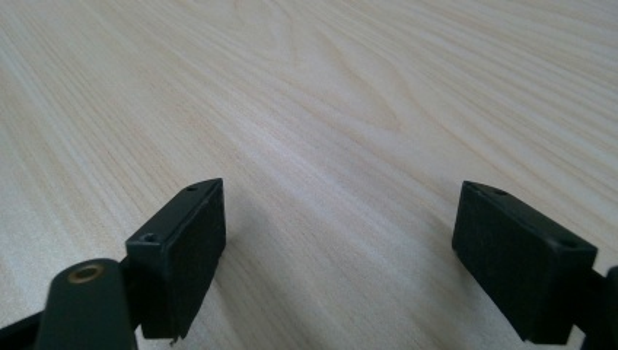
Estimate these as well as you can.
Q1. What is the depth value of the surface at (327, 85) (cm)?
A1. 13.9

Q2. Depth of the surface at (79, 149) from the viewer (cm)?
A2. 12.3

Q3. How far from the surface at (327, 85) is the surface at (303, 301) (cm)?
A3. 8.9

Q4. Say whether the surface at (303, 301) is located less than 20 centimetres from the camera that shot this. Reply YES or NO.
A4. YES

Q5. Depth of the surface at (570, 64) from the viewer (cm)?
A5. 14.5

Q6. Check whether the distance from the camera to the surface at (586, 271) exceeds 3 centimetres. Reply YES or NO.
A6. YES

